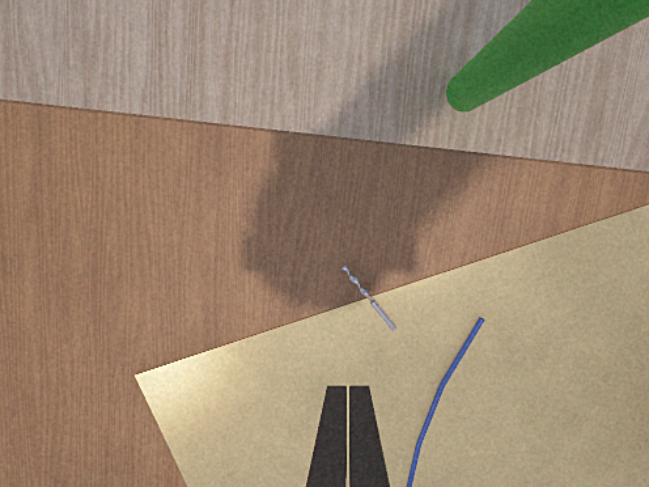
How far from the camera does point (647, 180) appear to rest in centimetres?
26.0

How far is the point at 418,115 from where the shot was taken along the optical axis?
0.960m

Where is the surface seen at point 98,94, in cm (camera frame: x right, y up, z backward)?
(-54.0, 35.8, -101.6)

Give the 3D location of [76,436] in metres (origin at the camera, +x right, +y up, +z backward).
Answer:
(-0.192, -0.150, -0.330)

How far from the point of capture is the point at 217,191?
286 millimetres

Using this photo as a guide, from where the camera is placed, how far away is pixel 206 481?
0.325 m

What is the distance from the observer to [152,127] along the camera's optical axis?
0.282 metres

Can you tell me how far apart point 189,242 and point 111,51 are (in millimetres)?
927

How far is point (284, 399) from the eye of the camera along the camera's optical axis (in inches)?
12.09

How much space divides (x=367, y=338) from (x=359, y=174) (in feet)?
0.384

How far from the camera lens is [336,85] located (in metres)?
0.964

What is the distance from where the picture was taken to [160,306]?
30.5cm

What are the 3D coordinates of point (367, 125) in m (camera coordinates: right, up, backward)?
(0.105, 0.285, -0.974)

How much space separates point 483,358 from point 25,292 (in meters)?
0.337

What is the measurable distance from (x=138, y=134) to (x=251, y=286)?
129mm

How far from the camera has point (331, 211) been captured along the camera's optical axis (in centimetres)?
28.2

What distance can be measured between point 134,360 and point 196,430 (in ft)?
0.233
